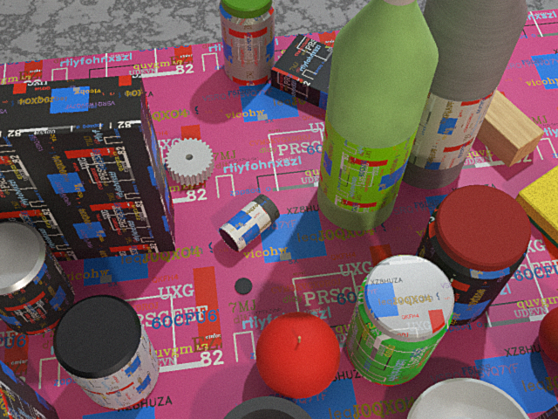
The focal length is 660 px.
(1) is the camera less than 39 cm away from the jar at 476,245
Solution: No.
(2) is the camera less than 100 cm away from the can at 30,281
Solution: Yes.
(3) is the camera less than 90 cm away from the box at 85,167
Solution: Yes.
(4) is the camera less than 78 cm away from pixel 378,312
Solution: Yes.
